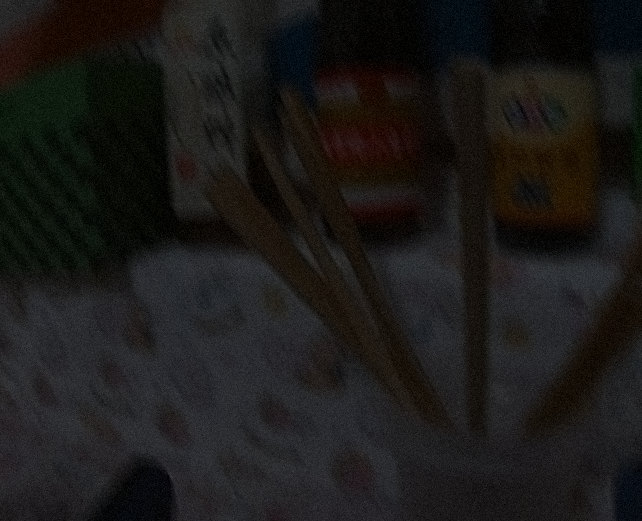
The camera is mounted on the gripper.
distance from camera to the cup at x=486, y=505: 7.0 in.
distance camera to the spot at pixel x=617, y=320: 5.6 in.
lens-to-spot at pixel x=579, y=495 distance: 10.2 in.
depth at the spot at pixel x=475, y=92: 4.2 in.
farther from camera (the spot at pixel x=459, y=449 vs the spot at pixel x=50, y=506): The spot at pixel x=50, y=506.
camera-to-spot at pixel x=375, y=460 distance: 11.7 in.
